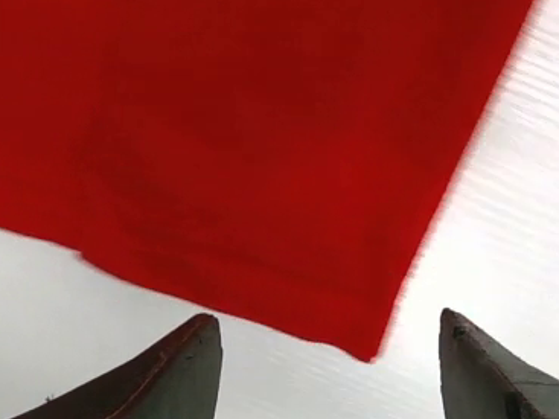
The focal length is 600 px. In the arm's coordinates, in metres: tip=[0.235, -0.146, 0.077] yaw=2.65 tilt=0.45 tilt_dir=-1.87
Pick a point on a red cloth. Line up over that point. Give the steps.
Red cloth: at (218, 90)
Spot straight below the gripper: (346, 231)
Offset right in the image ≈ -0.040 m
Offset up in the image ≈ 0.049 m
Image right, in the arm's axes = (cos(yaw), sin(yaw)) = (cos(2.65), sin(2.65)) = (-0.882, 0.472)
Image up, in the arm's axes = (-sin(yaw), cos(yaw)) = (-0.472, -0.882)
Move = offset right × image right + offset up × image up = -0.040 × (-0.882, 0.472) + 0.049 × (-0.472, -0.882) = (0.012, -0.062) m
Target = tip + move = (0.235, -0.146) + (0.012, -0.062) = (0.247, -0.208) m
Length of the move = √(0.012² + (-0.062)²) = 0.063 m
Lined up already (within 0.02 m)? 0.063 ≥ 0.02, so no
